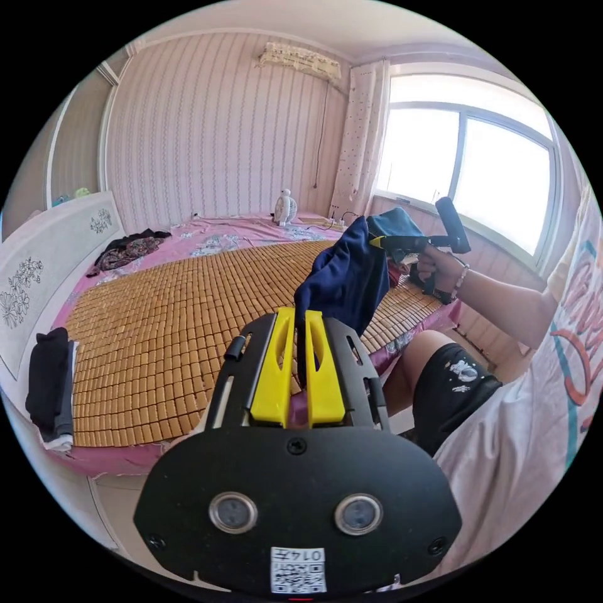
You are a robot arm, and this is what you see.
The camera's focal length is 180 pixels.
Comparing pixel x=321, y=206 with pixel x=287, y=227, the nearer to the camera is pixel x=287, y=227.
Comparing pixel x=281, y=205 with pixel x=223, y=281, the nearer to the camera is pixel x=223, y=281.
Comparing pixel x=252, y=220 with pixel x=431, y=374, the nearer to the camera is pixel x=431, y=374.
The actual distance between pixel x=281, y=205 and pixel x=431, y=374 is close to 1.6m.
